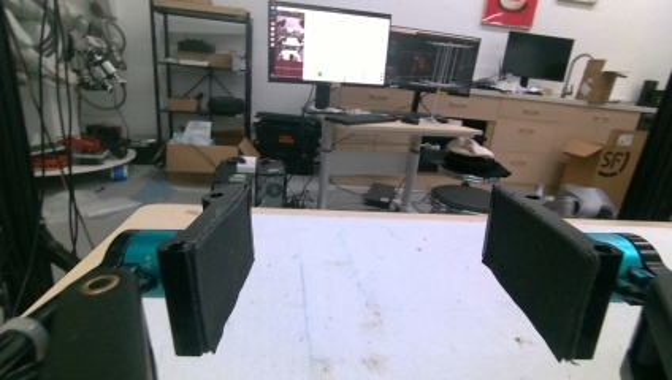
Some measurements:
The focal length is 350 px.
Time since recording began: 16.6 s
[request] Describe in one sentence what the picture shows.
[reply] Two black gripper jaws with teal parts are held apart over a white tabletop, in a cluttered room with monitors, shelves, cabinets and boxes behind.
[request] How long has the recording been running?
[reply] 16.6 s
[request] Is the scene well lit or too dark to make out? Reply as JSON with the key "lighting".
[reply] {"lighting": "well lit"}
[request] How far away from the viewer does the cardboard box at 617,162 sit? Measure in m. Answer in JSON.
[reply] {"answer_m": 2.67}
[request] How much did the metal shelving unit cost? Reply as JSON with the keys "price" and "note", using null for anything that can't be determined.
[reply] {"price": null, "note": "The price can't be told from the photo."}
